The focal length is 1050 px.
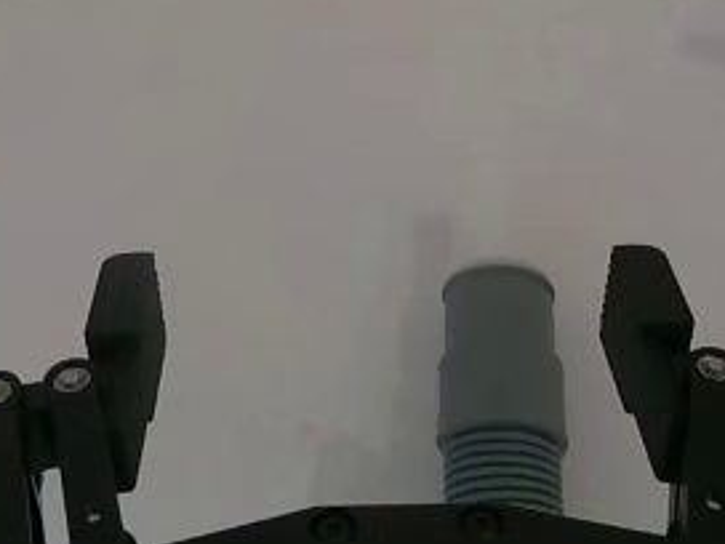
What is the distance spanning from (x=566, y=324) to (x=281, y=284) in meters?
0.067

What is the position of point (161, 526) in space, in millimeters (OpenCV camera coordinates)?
(-41, 52, 221)

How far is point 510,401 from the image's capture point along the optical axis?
20.0cm

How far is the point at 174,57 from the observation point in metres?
0.296

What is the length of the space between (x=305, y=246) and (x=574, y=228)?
0.065m

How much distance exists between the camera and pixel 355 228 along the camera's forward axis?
25.8cm

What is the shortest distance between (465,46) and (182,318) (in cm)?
11.0

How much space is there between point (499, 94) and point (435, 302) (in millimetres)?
67

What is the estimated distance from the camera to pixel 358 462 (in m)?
0.226

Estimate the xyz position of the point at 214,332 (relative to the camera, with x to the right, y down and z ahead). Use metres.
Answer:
(-0.034, 0.013, 0.245)

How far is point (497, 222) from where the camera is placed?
0.254 metres

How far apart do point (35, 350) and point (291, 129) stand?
0.087 metres

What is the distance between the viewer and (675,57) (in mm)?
281

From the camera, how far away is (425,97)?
0.279 m

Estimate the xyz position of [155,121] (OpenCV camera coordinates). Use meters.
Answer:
(-0.056, -0.041, 0.283)

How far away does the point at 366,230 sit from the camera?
0.843ft

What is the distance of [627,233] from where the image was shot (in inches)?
9.81

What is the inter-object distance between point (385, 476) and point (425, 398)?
1.9 cm
